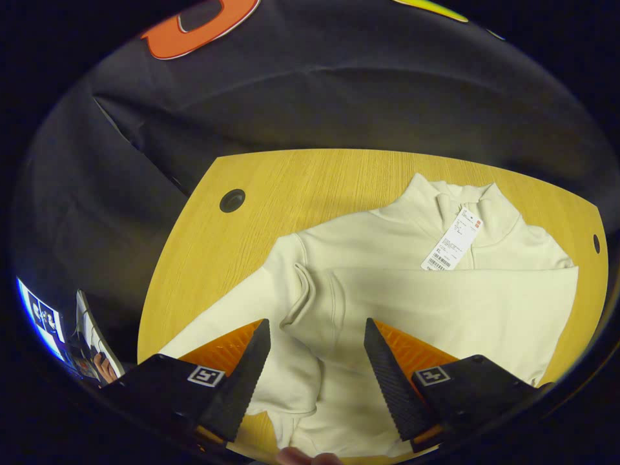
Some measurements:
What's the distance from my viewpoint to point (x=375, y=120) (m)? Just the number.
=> 0.291
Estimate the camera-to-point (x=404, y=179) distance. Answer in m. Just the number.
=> 0.299
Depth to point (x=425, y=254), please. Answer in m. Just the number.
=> 0.228
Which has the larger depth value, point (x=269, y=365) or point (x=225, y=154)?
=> point (x=225, y=154)
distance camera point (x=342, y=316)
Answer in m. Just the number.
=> 0.215
